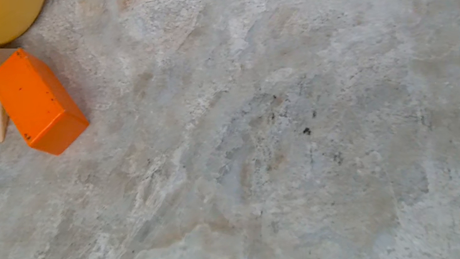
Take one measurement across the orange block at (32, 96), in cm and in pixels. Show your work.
Actual span ≈ 7.0 cm
Endpoints: (6, 59), (68, 146)
Apparent span = √((68 - 6)² + (146 - 59)²) = 107 px
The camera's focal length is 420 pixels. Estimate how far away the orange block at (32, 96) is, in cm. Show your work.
Depth = focal length × actual span / apparent span = 420 × 7.0 / 107 = 27.5 cm
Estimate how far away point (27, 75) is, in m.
0.286
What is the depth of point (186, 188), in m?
0.273
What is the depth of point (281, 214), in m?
0.255
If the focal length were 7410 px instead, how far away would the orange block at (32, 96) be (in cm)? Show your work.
Depth = focal length × actual span / apparent span = 7410 × 7.0 / 107 = 484.8 cm
